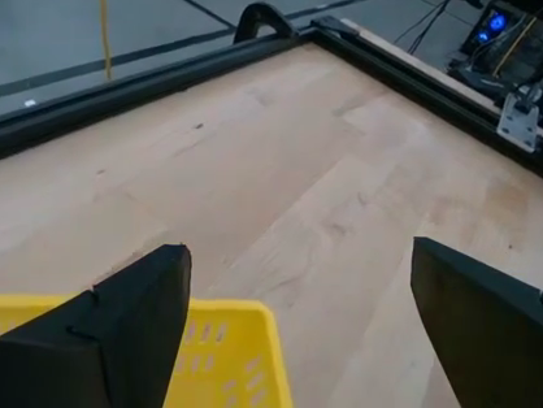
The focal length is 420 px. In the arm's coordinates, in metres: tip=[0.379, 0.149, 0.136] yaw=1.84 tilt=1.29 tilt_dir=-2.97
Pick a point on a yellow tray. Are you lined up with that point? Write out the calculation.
Yellow tray: pixel (229, 370)
Where the gripper would land if lowered straight down: below the image
Offset right in the image ≈ 0.012 m
Offset up in the image ≈ 0.027 m
Image right, in the arm's axes = (cos(yaw), sin(yaw)) = (cos(1.84), sin(1.84)) = (-0.266, 0.964)
Image up, in the arm's axes = (-sin(yaw), cos(yaw)) = (-0.964, -0.266)
Move = offset right · image right + offset up · image up = 0.012 · (-0.266, 0.964) + 0.027 · (-0.964, -0.266) = (-0.029, 0.004) m
New position = tip + move = (0.379, 0.149) + (-0.029, 0.004) = (0.350, 0.153) m
Length of the move = √((-0.029)² + 0.004²) = 0.029 m
Lined up (within 0.02 m)? 0.029 ≥ 0.02, so no
